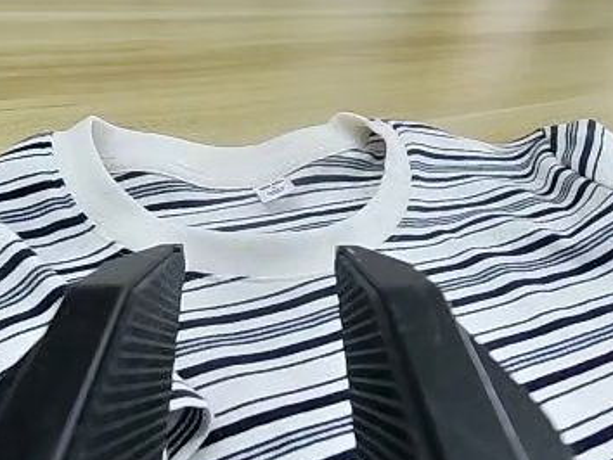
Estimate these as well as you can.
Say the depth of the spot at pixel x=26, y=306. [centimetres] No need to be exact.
Its depth is about 14 cm.
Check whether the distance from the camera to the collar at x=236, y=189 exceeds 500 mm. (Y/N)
N
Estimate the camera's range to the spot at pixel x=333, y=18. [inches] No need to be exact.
Estimated at 18 in.
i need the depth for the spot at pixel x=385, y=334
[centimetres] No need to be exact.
I'd say 7 cm.
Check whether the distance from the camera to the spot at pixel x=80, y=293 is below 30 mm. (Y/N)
N
